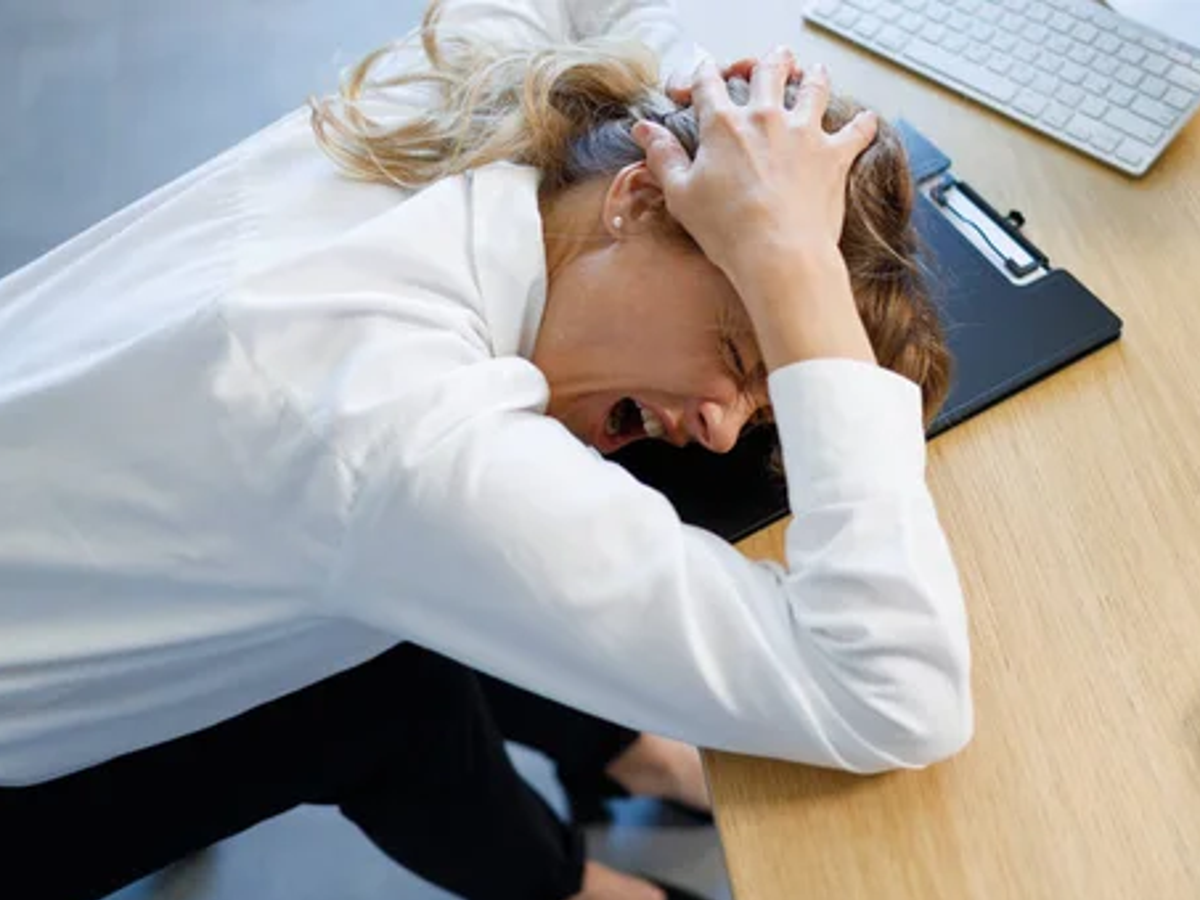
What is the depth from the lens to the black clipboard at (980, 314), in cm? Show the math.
Edge pixels: (1013, 214), (733, 542)
Actual size across the view ≈ 28.5 cm
Size in the image = √((1013 − 733)² + (542 − 214)²) = 431 px
Focal length ≈ 1310 px
Distance = focal length × actual size ÷ size in the image = 1310 × 28.5 ÷ 431 = 86.6 cm
